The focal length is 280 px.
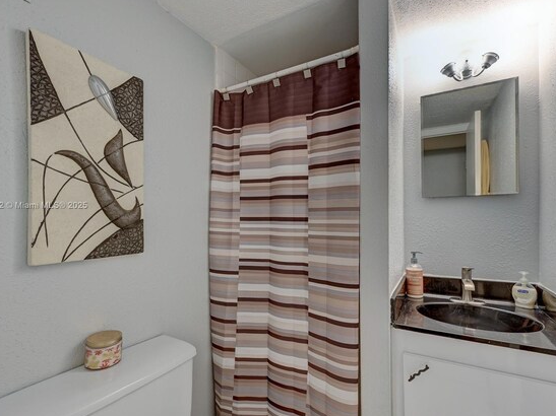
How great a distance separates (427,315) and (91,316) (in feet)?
4.44

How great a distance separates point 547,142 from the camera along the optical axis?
3.95 ft

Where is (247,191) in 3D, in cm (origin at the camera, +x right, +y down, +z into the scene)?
(-16, -9, 144)

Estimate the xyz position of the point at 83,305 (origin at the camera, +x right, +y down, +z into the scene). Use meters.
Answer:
(-0.68, 0.34, 1.00)

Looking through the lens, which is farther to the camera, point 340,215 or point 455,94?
point 455,94

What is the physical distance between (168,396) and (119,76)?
1.22 meters

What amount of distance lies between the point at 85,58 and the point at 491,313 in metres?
1.90

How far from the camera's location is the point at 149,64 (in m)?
1.22

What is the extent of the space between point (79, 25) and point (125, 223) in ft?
2.36

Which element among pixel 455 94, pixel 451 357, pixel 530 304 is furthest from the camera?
pixel 455 94

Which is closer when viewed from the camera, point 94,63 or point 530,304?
point 94,63

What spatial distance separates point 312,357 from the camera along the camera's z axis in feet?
4.10

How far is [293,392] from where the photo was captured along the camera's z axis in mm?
1305

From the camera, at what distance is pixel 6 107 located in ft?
2.71

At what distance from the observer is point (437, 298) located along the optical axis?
1.38m

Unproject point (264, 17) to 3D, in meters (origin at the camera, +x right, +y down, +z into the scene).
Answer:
(-0.06, -0.92, 1.34)

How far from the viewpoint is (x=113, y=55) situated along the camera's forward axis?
109cm

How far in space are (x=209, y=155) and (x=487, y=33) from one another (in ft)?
4.99

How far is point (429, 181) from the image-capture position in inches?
59.0

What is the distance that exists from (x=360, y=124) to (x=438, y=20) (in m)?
0.69

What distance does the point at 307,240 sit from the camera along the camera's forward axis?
4.23 feet

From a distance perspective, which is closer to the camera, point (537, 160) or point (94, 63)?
point (94, 63)

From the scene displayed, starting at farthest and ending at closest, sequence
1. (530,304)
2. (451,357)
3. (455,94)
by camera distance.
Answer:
(455,94)
(530,304)
(451,357)
